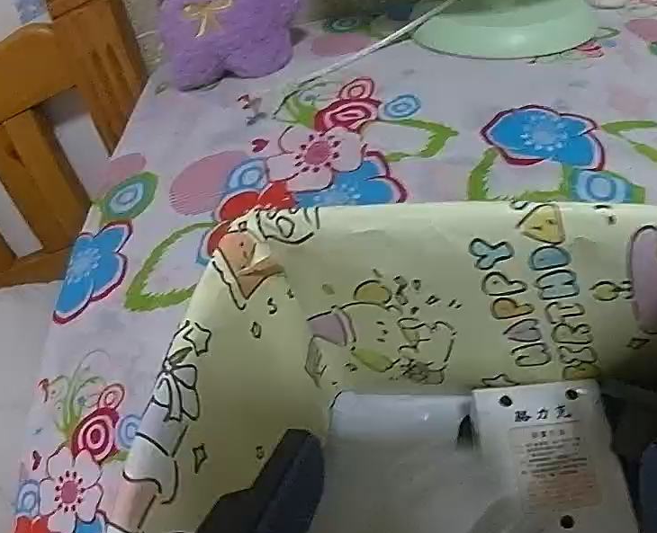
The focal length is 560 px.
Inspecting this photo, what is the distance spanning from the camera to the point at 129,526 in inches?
4.19

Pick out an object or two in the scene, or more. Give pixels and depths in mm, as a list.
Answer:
- yellow cartoon-print box (472, 279): 152 mm

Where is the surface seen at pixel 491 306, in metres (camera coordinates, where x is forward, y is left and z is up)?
(0.157, -0.048, -0.012)

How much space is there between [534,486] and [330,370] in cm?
8.6

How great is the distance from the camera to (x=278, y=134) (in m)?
0.388

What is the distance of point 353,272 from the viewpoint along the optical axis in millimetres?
162

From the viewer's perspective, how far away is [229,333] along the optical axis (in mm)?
151

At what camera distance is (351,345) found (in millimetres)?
188

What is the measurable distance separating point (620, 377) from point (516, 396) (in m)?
0.037

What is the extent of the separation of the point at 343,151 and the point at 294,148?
0.038 meters

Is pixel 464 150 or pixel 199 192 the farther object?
pixel 199 192

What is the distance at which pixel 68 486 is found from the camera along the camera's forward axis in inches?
9.02

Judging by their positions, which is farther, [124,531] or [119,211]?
[119,211]

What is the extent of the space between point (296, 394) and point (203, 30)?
0.372 m

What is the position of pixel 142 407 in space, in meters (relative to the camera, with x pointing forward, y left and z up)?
(0.251, 0.092, -0.065)

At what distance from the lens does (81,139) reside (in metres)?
0.606

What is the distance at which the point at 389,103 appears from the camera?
15.19 inches
